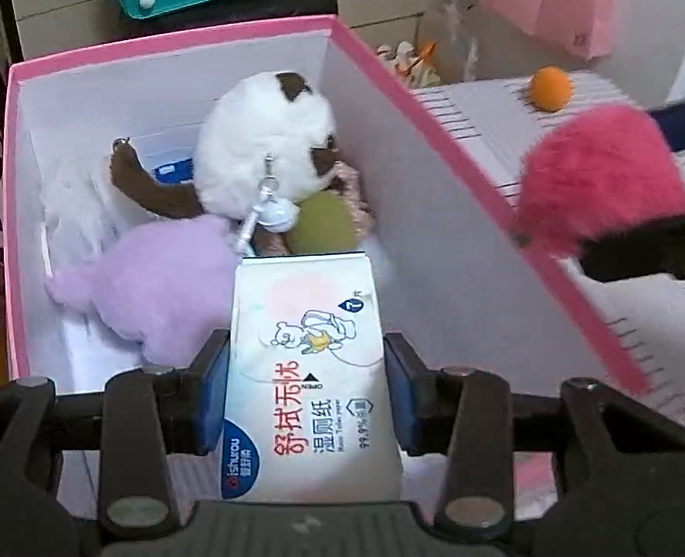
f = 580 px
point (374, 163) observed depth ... 340 mm.
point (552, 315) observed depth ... 229 mm.
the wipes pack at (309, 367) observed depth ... 145 mm.
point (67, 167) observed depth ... 322 mm.
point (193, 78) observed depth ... 327 mm.
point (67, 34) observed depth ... 875 mm.
